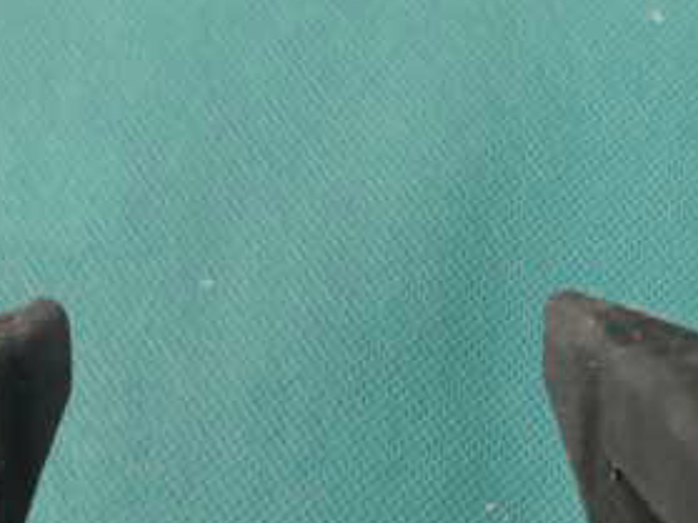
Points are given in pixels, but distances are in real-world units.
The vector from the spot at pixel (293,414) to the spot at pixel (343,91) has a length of 54 mm.
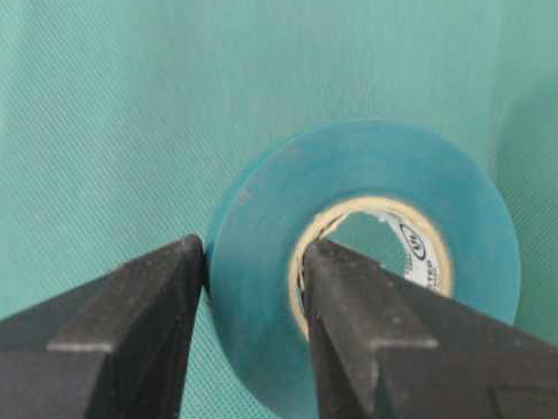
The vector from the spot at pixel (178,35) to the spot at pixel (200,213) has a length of 55 mm.
